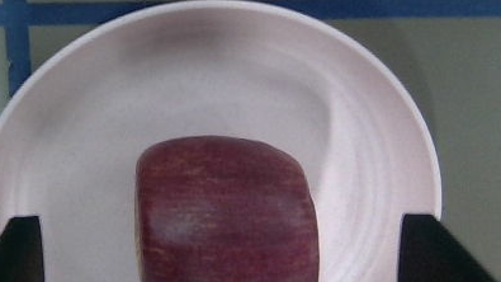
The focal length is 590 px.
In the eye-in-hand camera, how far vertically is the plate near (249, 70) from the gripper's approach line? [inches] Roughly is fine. 1 in up.
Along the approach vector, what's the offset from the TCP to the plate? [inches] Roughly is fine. Around 4 in.
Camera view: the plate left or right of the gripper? Right.
